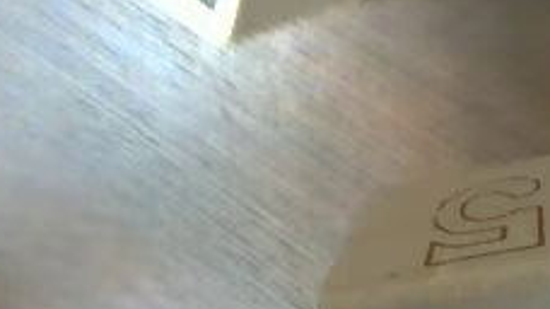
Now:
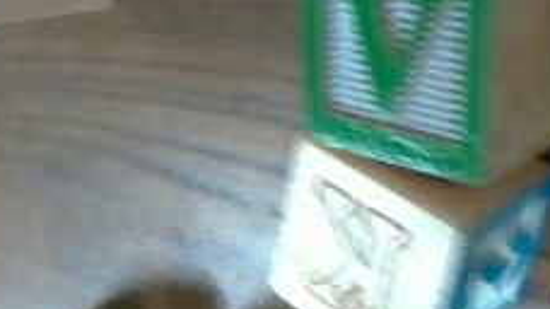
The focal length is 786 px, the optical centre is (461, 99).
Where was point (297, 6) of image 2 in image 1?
out of view
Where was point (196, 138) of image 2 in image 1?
out of view
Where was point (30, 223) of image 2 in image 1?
out of view
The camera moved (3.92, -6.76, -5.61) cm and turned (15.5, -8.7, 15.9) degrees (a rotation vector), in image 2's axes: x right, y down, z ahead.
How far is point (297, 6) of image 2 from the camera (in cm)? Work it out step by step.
Same point in image 1: out of view, so can't triangulate
Depth ≈ 15.1 cm
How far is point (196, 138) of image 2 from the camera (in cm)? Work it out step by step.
Same point in image 1: out of view, so can't triangulate
Depth ≈ 17.7 cm
